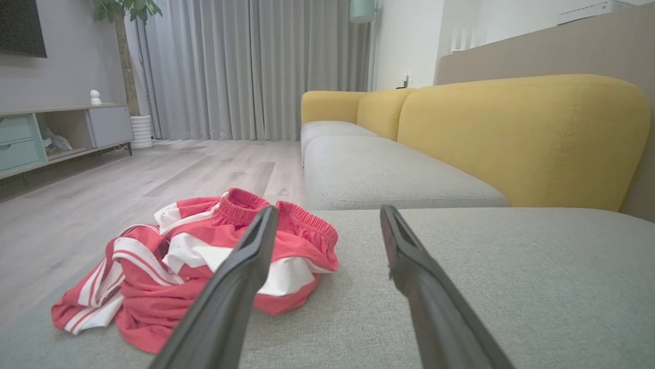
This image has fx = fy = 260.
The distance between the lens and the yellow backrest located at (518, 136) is 0.8 m.
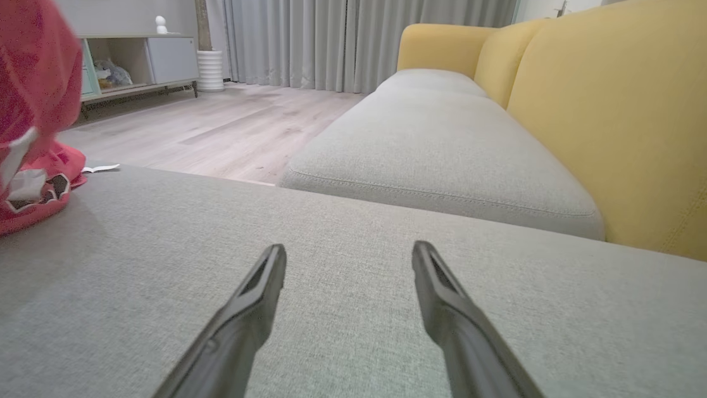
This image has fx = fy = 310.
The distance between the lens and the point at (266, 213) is 0.3 m.
